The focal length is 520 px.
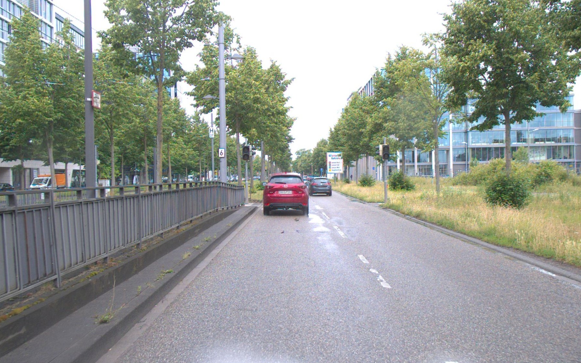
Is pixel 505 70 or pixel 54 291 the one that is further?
pixel 505 70

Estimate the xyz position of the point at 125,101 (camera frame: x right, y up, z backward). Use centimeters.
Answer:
(-1342, 621, -4261)

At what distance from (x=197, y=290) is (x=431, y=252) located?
17.9 ft

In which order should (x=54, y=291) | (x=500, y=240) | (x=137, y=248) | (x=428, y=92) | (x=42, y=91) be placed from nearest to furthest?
(x=54, y=291) < (x=137, y=248) < (x=500, y=240) < (x=42, y=91) < (x=428, y=92)

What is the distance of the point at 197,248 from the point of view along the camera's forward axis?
9947 mm

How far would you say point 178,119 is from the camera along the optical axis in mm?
59789

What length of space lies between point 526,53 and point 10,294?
63.8 ft

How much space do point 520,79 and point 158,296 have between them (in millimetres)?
19308

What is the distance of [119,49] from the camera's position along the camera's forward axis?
12.0m

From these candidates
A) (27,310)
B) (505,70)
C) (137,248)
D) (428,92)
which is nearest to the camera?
(27,310)

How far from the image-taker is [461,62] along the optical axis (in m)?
22.7

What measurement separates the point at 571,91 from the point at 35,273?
19.8m

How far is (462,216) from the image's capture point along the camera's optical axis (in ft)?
49.7

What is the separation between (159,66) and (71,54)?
21769 millimetres

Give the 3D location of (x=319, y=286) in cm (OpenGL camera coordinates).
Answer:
(40, -141, -732)

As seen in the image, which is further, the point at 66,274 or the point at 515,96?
the point at 515,96

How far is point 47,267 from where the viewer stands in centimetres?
503

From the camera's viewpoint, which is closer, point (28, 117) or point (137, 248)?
point (137, 248)

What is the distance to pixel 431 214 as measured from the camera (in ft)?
59.0

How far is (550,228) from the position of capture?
12.2 meters

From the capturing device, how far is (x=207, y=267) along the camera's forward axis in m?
8.90

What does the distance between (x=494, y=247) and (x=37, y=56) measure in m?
26.8

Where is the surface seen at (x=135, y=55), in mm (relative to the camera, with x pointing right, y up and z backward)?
(-3604, 2803, -12165)
